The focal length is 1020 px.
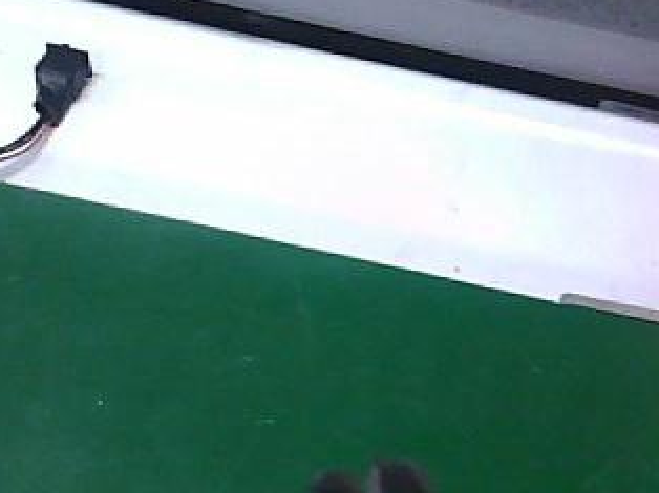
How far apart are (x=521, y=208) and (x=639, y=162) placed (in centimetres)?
6.8

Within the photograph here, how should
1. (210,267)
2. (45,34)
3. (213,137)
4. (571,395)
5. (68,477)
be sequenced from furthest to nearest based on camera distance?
1. (45,34)
2. (213,137)
3. (210,267)
4. (571,395)
5. (68,477)

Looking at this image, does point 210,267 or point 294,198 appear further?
point 294,198

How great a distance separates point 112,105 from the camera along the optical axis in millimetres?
490

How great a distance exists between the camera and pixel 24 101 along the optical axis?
48.8 cm

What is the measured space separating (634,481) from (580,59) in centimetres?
24.5

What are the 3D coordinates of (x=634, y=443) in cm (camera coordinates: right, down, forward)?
(9.7, 6.3, 32.2)

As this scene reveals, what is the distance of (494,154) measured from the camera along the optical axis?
1.598ft

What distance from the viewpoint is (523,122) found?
0.50 metres

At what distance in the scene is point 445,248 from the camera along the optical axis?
44.9 cm

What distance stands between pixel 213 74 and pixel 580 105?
18.4 cm

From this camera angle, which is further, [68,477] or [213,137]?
[213,137]

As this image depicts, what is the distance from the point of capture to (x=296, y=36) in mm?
528

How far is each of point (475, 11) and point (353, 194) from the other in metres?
0.11

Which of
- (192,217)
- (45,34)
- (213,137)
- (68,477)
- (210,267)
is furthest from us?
(45,34)

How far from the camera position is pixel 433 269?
1.451 feet

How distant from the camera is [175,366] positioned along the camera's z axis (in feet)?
1.08

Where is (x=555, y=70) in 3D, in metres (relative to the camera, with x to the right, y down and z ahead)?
(0.112, -0.087, 0.507)

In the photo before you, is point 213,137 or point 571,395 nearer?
point 571,395

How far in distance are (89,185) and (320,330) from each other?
16.6 cm

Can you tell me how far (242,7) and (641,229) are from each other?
0.742 feet

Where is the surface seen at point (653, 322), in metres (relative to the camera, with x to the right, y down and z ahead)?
(0.112, 0.026, 0.350)

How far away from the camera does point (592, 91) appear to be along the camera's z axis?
0.51 meters
